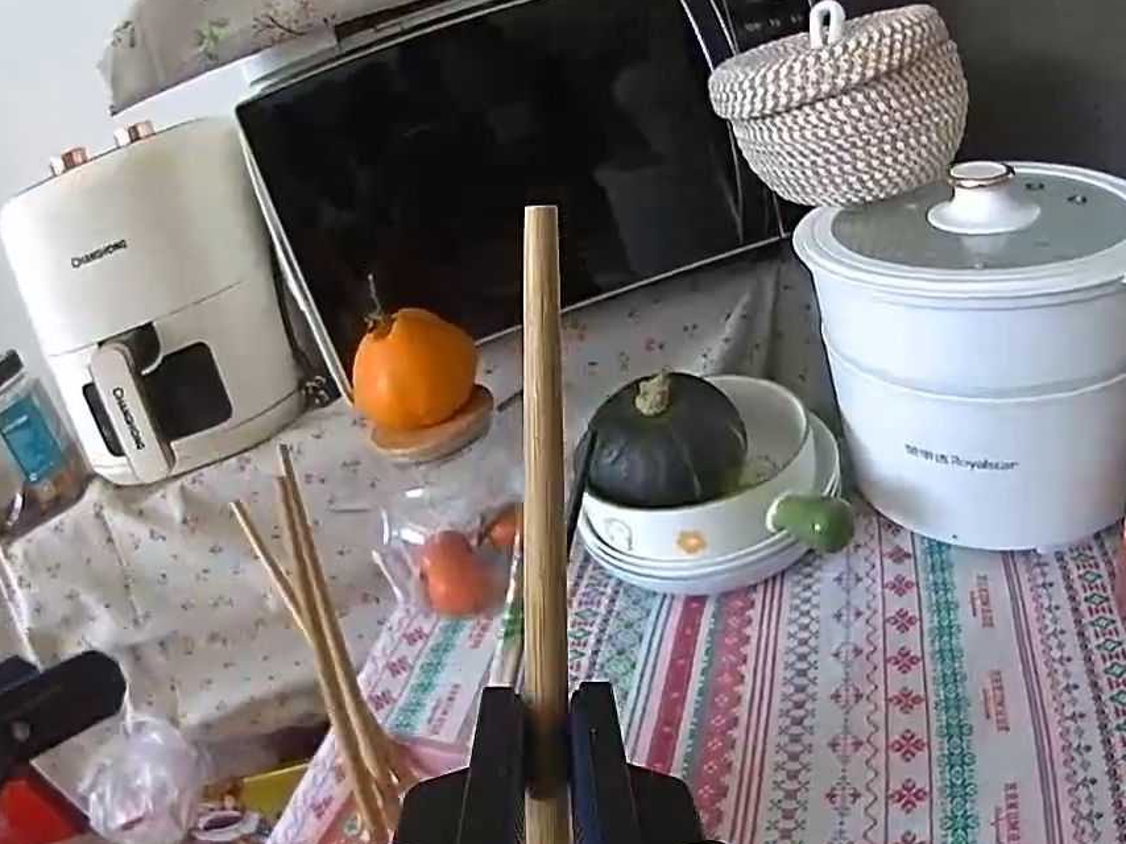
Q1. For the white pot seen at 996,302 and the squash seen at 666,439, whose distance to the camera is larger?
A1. squash

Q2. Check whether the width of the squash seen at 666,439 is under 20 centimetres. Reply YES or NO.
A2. YES

